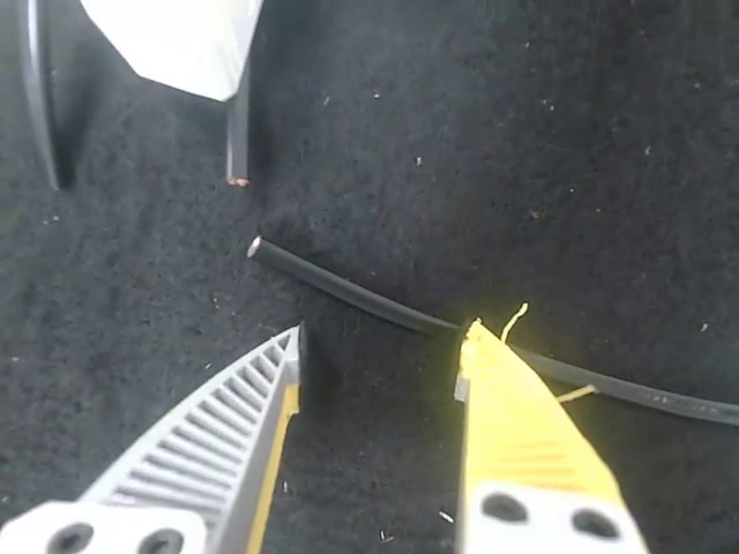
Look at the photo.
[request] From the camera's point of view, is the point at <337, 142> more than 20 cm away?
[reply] nope
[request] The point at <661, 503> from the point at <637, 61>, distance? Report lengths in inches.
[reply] 4.5 in
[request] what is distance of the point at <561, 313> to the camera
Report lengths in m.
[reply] 0.134 m
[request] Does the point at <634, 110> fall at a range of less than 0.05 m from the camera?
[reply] nope
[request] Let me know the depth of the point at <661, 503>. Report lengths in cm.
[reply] 13.9 cm
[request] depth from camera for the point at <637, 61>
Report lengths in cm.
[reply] 13.0 cm
